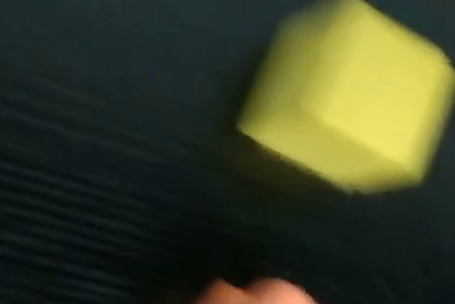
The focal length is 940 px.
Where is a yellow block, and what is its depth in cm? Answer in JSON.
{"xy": [349, 100], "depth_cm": 23.5}
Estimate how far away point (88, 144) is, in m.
0.236
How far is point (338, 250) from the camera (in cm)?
27.0
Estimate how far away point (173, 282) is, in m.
0.242
